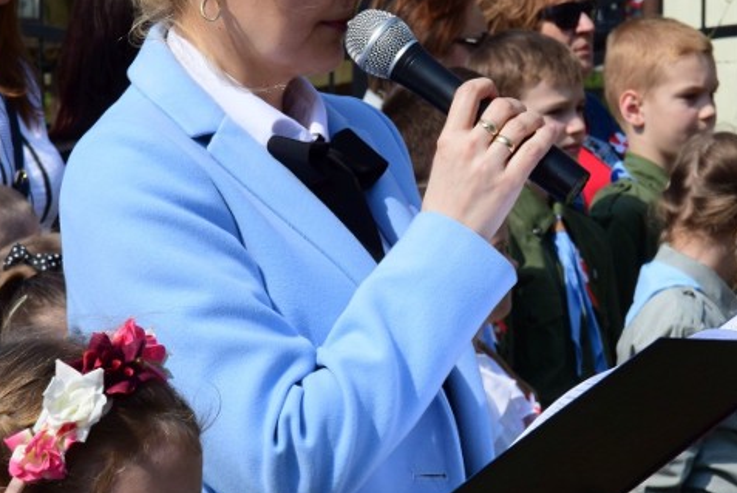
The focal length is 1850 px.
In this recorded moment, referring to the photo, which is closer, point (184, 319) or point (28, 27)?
point (184, 319)

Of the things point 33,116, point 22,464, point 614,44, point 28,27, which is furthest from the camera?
point 28,27

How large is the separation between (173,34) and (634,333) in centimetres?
219

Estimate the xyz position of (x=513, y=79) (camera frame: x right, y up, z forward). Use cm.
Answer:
(40, 46, 504)

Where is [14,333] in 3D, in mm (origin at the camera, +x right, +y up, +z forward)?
(-471, -115, 2476)

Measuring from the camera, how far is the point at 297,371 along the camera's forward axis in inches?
88.2

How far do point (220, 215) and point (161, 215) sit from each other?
83 mm

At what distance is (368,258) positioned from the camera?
96.0 inches

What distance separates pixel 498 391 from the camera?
161 inches

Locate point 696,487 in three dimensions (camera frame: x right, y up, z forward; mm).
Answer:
(782, -575, 4414)

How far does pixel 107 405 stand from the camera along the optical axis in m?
2.18

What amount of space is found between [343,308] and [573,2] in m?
4.05

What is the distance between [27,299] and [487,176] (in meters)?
1.43

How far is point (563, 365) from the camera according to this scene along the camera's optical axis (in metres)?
4.87

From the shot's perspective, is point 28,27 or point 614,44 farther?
point 28,27

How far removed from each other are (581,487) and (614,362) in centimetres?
280

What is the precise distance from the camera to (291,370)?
88.1 inches

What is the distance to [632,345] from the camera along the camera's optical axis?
175 inches

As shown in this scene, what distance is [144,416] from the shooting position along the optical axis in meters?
2.21

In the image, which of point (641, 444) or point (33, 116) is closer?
point (641, 444)

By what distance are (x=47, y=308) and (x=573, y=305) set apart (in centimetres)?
183

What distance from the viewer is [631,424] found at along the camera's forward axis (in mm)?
2284

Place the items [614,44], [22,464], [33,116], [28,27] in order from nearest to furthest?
[22,464]
[33,116]
[614,44]
[28,27]
